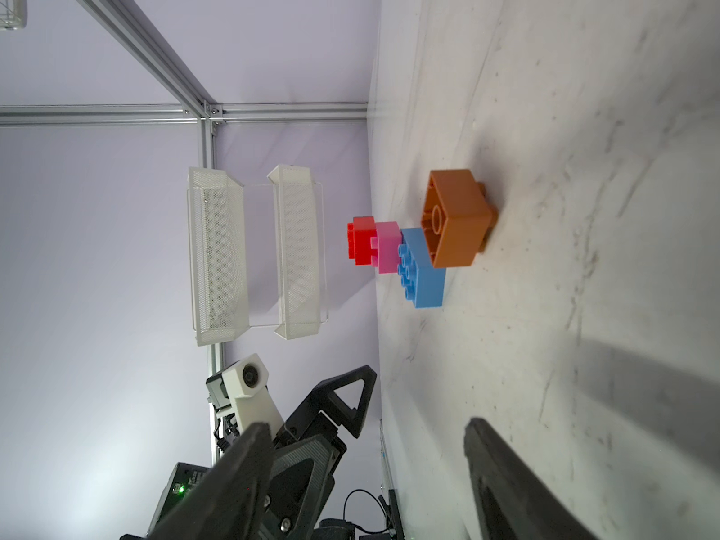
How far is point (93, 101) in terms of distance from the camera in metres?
0.670

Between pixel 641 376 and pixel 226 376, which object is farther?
pixel 226 376

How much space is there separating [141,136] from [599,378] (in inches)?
36.11

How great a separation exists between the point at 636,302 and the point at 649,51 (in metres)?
0.051

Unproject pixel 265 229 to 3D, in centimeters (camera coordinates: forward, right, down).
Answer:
(72.5, -22.5, -9.0)

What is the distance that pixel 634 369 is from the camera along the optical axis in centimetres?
7.1

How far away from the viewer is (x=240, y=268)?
68.3 centimetres

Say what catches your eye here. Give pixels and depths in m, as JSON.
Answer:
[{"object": "orange-brown brick", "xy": [457, 220], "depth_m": 0.125}]

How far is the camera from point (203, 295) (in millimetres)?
618

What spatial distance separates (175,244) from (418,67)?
0.695 meters

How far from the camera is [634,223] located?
69 mm

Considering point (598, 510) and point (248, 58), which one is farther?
point (248, 58)

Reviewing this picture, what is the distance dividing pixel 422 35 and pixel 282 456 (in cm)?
30.4

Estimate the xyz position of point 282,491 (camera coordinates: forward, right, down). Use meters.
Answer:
(0.225, -0.056, 0.151)

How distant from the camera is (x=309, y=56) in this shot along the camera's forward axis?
21.53 inches

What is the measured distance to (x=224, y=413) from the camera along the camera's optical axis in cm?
28.6

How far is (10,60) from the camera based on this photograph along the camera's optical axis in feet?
1.780

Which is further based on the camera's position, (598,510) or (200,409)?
(200,409)
